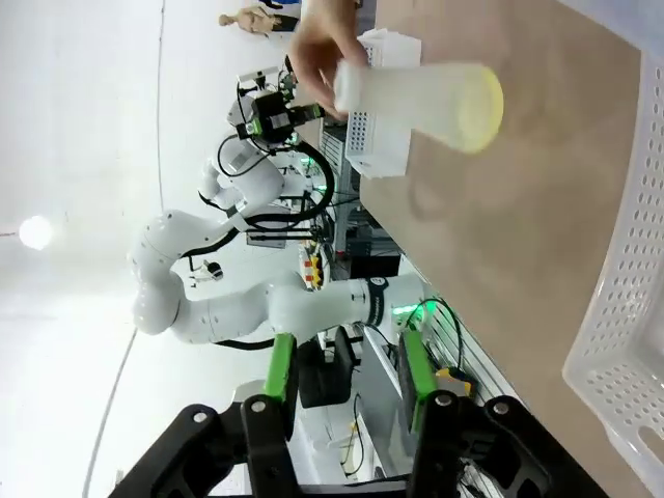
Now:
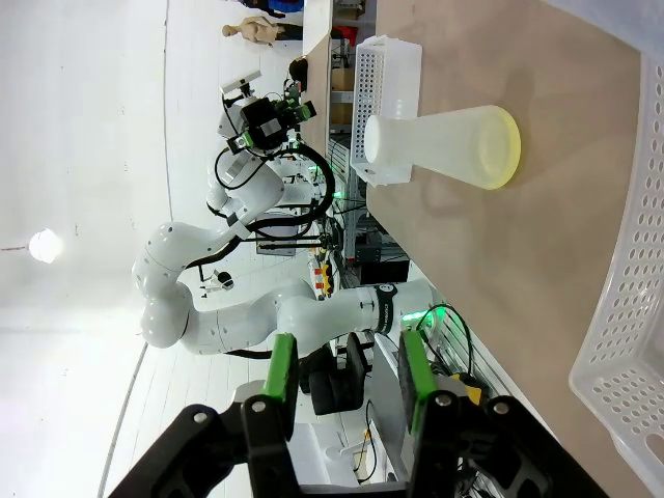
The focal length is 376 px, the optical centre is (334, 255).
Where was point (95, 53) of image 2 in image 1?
[91, 40]
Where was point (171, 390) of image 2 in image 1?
[159, 380]
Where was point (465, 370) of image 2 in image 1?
[454, 365]
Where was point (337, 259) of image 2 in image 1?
[327, 252]
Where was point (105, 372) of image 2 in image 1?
[93, 361]
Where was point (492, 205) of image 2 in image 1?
[487, 200]
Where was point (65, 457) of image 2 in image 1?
[52, 445]
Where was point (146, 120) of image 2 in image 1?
[140, 109]
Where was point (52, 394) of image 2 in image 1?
[39, 382]
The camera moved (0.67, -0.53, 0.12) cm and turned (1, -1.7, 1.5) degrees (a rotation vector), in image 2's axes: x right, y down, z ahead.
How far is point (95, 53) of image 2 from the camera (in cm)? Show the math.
Match in image 1: (91, 40)
Lens distortion: too large to triangulate
Estimated depth ≈ 355.8 cm
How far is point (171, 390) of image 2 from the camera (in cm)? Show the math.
Match in image 1: (159, 380)
Lens distortion: too large to triangulate
Estimated depth ≈ 286.2 cm
